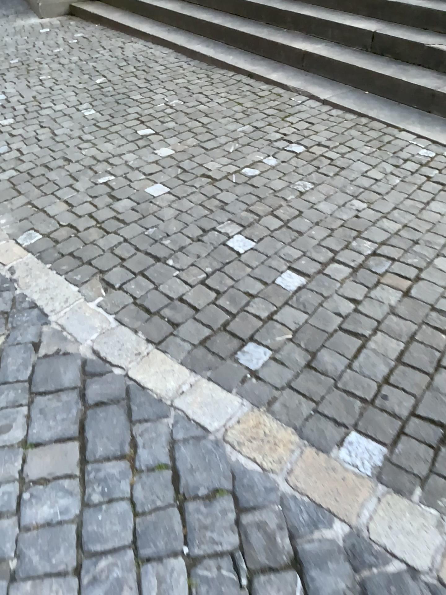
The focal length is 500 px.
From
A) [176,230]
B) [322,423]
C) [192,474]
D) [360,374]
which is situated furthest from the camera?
[176,230]

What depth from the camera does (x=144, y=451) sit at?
56.8 inches

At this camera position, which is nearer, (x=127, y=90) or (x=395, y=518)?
(x=395, y=518)

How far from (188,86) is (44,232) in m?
2.14

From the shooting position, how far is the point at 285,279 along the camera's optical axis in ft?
6.59

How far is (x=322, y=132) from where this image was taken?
3.10m

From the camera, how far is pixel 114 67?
4441mm

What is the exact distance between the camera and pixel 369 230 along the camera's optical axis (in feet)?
7.38

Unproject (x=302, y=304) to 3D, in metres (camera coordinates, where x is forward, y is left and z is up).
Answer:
(1.89, -0.30, -0.05)

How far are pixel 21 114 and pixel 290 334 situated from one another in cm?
295

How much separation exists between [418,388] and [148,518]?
902mm

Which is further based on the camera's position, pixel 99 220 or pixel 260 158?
pixel 260 158

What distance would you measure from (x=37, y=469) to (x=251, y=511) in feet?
1.99

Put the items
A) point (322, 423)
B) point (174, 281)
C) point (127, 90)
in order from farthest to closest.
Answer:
1. point (127, 90)
2. point (174, 281)
3. point (322, 423)

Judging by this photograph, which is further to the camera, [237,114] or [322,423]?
[237,114]

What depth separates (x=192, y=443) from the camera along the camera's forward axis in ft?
4.78

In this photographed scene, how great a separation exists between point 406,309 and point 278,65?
2.90 metres

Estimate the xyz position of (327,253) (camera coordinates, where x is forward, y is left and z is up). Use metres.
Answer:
(2.13, -0.45, 0.16)

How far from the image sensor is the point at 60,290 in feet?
6.66

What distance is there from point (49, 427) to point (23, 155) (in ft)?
7.04

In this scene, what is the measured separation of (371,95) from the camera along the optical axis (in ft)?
11.3

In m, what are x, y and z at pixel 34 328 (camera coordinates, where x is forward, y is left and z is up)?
(1.86, 0.70, -0.14)

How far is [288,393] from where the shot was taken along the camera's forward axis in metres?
1.59
